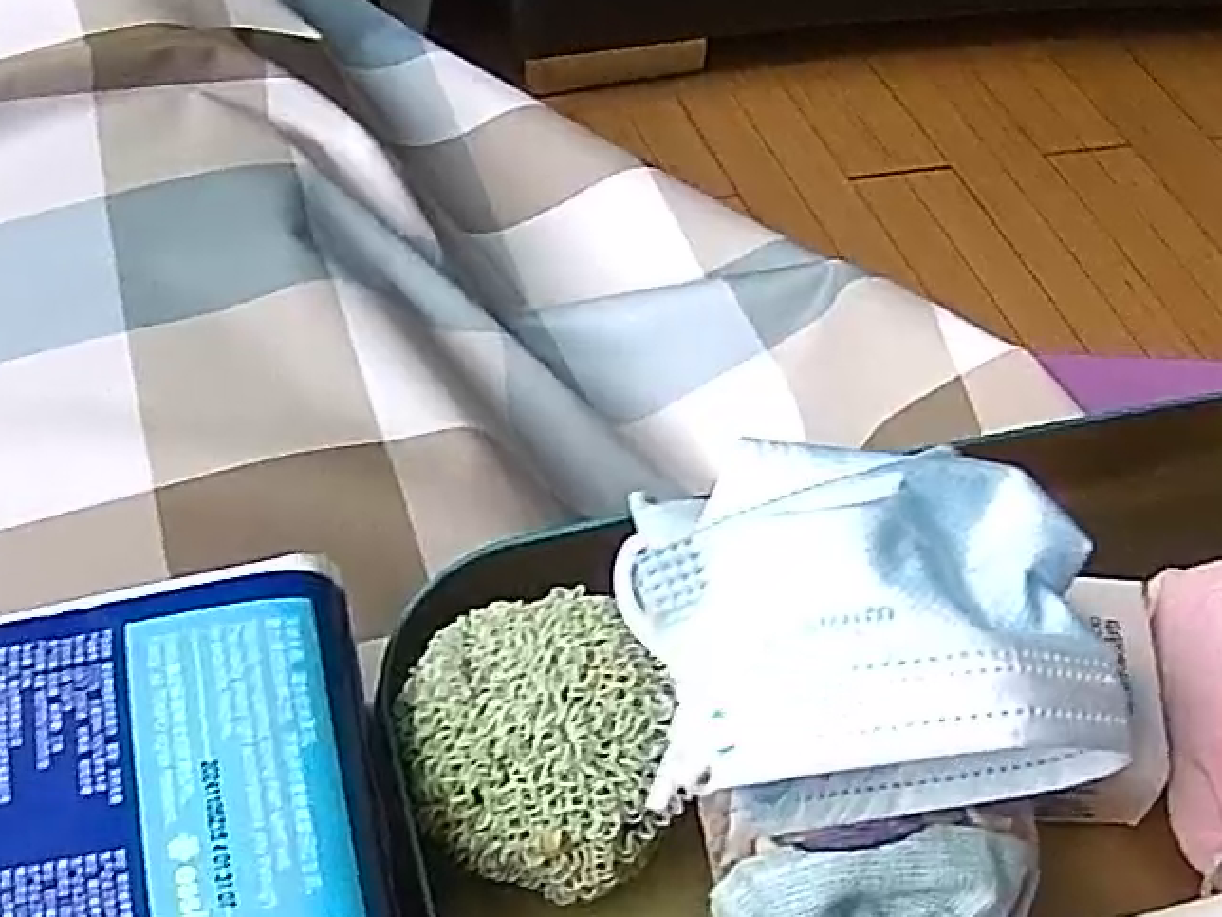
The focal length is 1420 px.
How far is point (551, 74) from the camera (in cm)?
106.9
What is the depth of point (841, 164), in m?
1.065
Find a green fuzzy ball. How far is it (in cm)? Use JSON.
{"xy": [528, 718], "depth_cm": 26.6}
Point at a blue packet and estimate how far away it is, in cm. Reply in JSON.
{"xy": [95, 769], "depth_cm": 24.3}
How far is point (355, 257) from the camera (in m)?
0.416
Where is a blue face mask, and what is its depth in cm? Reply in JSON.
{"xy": [866, 625], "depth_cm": 21.4}
